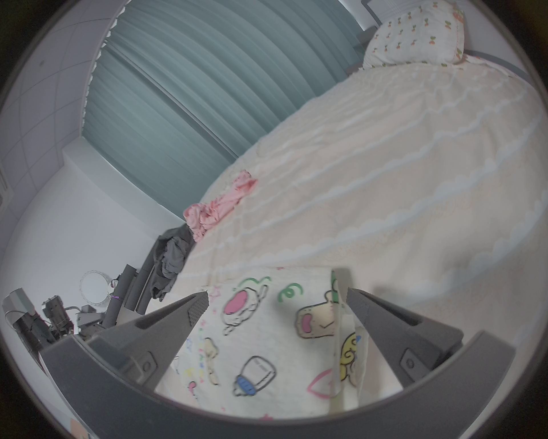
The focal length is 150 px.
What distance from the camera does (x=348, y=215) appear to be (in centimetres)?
16.6

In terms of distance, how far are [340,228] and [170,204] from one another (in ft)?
8.514

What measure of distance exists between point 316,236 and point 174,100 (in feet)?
5.817

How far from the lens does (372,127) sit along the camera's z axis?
0.720 feet

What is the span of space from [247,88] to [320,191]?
1342 millimetres

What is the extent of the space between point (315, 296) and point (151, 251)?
8.366 feet

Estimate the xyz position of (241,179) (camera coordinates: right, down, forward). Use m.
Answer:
(-0.121, -0.151, 0.542)

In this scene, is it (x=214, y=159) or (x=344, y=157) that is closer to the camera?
(x=344, y=157)

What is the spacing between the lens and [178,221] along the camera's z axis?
2.273 meters

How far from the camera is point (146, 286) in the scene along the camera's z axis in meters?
1.507

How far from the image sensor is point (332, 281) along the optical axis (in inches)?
4.22

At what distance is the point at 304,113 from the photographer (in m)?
0.671

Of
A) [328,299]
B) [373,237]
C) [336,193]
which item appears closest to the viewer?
[328,299]

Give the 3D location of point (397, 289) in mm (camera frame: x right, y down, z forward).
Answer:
(99, 55, 90)

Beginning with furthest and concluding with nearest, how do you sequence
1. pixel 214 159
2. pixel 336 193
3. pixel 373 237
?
pixel 214 159 > pixel 336 193 > pixel 373 237

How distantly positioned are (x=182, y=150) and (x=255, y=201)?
1.619 metres

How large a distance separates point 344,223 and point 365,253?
0.048 m

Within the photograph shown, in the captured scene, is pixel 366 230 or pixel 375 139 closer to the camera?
pixel 366 230

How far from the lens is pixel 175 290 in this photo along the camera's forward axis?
1.434ft

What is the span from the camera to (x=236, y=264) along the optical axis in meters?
0.259

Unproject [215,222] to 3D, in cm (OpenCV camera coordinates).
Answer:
(-20.4, 1.0, 50.3)

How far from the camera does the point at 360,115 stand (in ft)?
0.905

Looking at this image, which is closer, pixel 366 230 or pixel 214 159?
pixel 366 230
